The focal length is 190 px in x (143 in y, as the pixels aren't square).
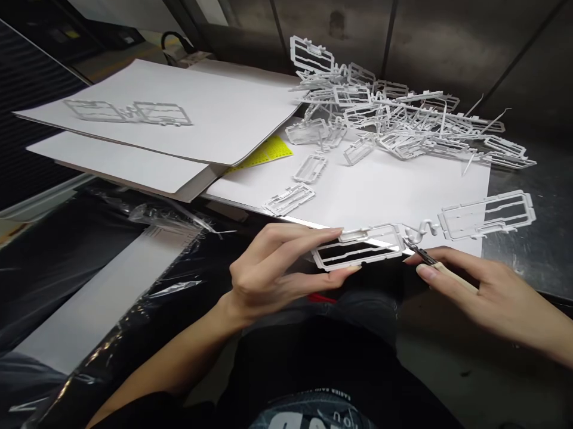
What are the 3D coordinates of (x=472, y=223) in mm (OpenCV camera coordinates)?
(170, 11, 135)

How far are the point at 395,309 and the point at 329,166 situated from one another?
0.48 m

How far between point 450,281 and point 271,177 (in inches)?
14.01

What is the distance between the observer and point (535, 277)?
186 mm

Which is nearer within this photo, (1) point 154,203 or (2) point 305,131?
(2) point 305,131

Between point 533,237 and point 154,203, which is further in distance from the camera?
point 154,203

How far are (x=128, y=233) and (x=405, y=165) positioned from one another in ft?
2.92

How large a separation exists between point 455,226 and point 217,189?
39.0 cm

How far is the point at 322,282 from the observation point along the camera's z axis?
0.18 metres

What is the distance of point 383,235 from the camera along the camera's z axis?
160 millimetres

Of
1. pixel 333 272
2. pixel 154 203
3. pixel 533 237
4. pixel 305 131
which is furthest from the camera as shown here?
pixel 154 203

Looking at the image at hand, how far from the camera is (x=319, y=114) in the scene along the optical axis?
471mm

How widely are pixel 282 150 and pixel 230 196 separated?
6.44 inches

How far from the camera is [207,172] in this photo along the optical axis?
0.40 metres

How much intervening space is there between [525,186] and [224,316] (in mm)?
550

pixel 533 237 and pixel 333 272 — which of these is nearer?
pixel 333 272

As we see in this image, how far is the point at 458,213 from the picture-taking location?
13.6 centimetres

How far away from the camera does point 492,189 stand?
262 mm

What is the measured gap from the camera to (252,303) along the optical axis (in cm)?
18.7

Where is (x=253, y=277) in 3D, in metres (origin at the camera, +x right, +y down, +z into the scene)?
(-0.023, 0.063, 0.159)

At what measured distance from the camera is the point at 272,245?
16.7 cm

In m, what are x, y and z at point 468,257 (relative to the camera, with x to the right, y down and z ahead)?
(0.167, 0.056, 0.136)

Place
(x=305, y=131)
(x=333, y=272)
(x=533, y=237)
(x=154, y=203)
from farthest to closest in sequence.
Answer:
(x=154, y=203) > (x=305, y=131) > (x=533, y=237) > (x=333, y=272)
